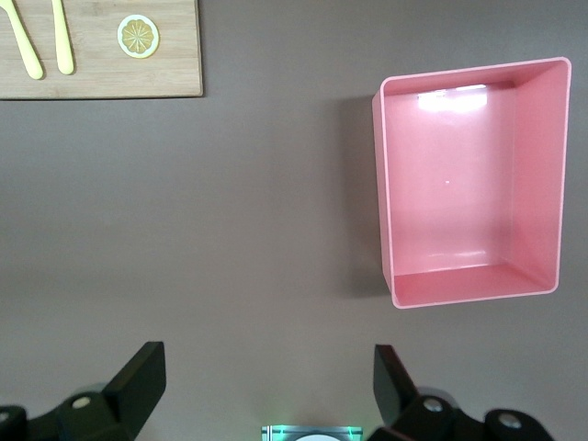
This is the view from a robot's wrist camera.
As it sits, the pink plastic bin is 95 mm tall.
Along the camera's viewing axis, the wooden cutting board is 530 mm out.
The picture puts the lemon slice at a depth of 519 mm.
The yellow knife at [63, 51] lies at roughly 521 mm from the camera.
